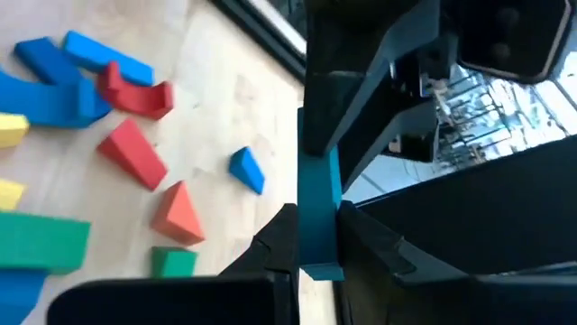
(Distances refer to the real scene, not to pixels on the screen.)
Question: What distance separates pixel (199, 252) from pixel (415, 78)?
Answer: 225 millimetres

Question: Which object lies further away from the lens, pixel (319, 228) or pixel (233, 106)?
Answer: That's pixel (233, 106).

Question: Quick one: depth of pixel (415, 78)?
Answer: Roughly 150 millimetres.

Question: Let me know how far beyond pixel (361, 298) pixel (326, 14) sits along the viewing direction.
Answer: It's 45 millimetres farther away.

Question: Pixel (199, 252) is how far from the camera?
Answer: Pixel (199, 252) sits about 266 millimetres away.

